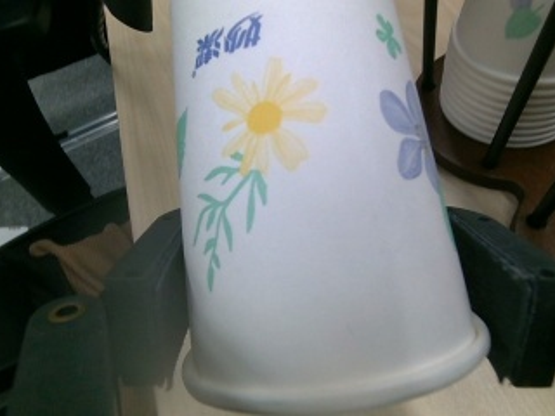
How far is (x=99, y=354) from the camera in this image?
0.148 feet

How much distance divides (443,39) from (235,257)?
0.897 feet

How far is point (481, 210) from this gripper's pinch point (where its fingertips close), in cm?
12.4

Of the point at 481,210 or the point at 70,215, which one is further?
the point at 70,215

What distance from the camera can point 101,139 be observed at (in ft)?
4.340

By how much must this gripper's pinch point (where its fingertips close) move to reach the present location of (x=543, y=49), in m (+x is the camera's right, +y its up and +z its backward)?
(0.082, 0.063, -0.018)

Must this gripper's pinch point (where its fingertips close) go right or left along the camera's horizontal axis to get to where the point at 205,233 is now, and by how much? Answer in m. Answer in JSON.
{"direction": "left", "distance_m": 0.023}

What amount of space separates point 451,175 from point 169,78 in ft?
0.747

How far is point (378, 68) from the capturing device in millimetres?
61

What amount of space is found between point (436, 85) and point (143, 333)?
8.90 inches

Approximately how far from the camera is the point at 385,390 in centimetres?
4.8

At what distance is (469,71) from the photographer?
175 mm

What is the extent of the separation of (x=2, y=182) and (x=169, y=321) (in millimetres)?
1557

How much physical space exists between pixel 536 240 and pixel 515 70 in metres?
0.077

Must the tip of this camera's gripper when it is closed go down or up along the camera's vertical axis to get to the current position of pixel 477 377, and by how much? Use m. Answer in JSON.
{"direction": "down", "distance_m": 0.066}

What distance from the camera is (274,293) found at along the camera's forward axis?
0.050 meters

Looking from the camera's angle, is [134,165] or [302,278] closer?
[302,278]

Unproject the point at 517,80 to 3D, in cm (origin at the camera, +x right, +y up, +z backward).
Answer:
(10.5, 5.6, -16.0)

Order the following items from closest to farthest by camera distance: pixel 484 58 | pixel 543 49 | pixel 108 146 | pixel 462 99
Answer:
pixel 543 49 < pixel 484 58 < pixel 462 99 < pixel 108 146

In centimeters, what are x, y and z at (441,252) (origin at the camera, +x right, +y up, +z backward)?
(2.5, -0.7, -5.7)

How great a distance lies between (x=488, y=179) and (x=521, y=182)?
15 millimetres

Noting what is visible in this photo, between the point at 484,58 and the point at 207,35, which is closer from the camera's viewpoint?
the point at 207,35

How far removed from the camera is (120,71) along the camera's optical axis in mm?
329

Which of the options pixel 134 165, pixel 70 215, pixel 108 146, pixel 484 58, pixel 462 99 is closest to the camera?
pixel 484 58

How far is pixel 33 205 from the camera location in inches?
47.89

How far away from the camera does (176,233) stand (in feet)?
0.246

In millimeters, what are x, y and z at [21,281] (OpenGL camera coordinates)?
(-202, -58, -302)
